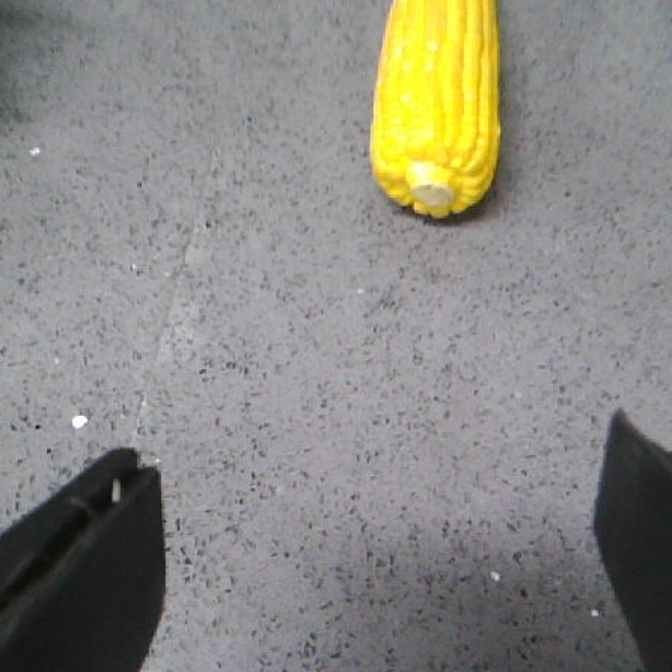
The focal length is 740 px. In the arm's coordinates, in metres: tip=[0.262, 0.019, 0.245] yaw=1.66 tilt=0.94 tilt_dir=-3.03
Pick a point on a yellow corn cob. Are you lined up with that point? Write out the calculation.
Yellow corn cob: at (434, 143)
Spot straight below the gripper: (398, 637)
Offset right in the picture ≈ 0.021 m
Offset up in the picture ≈ 0.160 m
Picture right, in the arm's axes = (cos(yaw), sin(yaw)) = (cos(1.66), sin(1.66)) = (-0.089, 0.996)
Picture up, in the arm's axes = (-sin(yaw), cos(yaw)) = (-0.996, -0.089)
Move = offset right × picture right + offset up × picture up = 0.021 × (-0.089, 0.996) + 0.160 × (-0.996, -0.089) = (-0.161, 0.007) m
New position = tip + move = (0.262, 0.019) + (-0.161, 0.007) = (0.101, 0.026) m
Length of the move = √((-0.161)² + 0.007²) = 0.161 m
Lined up (within 0.02 m)? 0.161 ≥ 0.02, so no
